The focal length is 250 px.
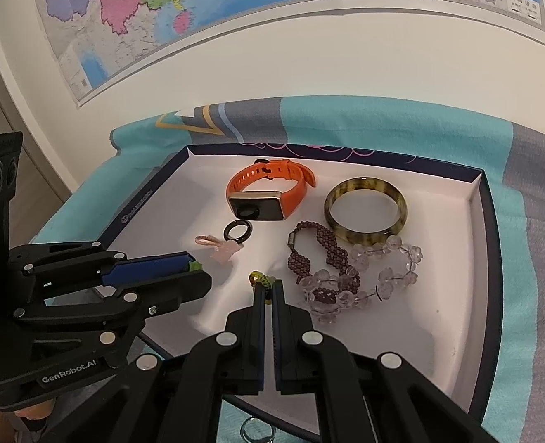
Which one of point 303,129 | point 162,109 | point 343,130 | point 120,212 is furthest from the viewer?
point 162,109

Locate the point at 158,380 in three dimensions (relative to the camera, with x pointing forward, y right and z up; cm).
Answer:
(5.9, -3.4, -4.7)

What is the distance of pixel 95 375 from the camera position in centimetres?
6.5

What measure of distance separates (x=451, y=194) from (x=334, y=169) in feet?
0.331

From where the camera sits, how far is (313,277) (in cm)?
14.9

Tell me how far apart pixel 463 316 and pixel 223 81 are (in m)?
0.349

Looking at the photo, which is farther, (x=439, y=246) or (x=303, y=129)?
(x=303, y=129)

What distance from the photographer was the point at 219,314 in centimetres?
15.4

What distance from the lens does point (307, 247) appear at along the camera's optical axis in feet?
0.563

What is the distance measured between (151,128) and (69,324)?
40.6cm

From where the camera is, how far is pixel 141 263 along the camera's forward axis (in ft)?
0.441

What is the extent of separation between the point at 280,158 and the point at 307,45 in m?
0.130

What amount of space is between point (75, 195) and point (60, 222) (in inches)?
3.02

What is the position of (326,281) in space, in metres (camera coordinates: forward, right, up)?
(0.145, 0.032, -0.035)

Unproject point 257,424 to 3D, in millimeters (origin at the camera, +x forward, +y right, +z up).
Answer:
(102, -7, -107)

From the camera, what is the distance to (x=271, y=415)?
8.4 cm

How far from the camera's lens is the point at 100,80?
1.273 feet

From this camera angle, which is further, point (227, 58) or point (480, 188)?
point (227, 58)

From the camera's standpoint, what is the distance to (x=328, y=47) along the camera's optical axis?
208 millimetres

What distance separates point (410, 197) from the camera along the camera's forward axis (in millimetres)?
175

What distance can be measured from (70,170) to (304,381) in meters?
1.438

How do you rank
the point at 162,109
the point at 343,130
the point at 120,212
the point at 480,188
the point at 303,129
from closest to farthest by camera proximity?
the point at 480,188 → the point at 120,212 → the point at 343,130 → the point at 303,129 → the point at 162,109
